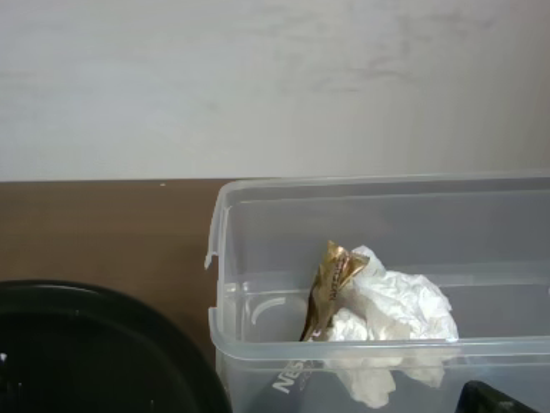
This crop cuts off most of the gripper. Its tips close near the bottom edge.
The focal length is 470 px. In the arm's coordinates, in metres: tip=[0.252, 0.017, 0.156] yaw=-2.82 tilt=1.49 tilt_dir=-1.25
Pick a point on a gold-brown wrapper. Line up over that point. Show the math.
Gold-brown wrapper: pixel (342, 263)
Where the gripper would land: below the picture
Gap right in the picture ≈ 0.075 m
Gap up in the picture ≈ 0.225 m
Picture right, in the arm's axes = (cos(yaw), sin(yaw)) = (cos(-2.82), sin(-2.82)) = (-0.949, -0.316)
Picture up, in the arm's axes = (-sin(yaw), cos(yaw)) = (0.316, -0.949)
Move = gap right × picture right + gap up × picture up = 0.075 × (-0.949, -0.316) + 0.225 × (0.316, -0.949) = (0.000, -0.237) m
Goal = tip + move = (0.252, 0.017) + (0.000, -0.237) = (0.252, -0.220) m
Length of the move = √(0.000² + (-0.237)²) = 0.237 m
Lined up to begin with (within 0.02 m)? 0.237 ≥ 0.02, so no
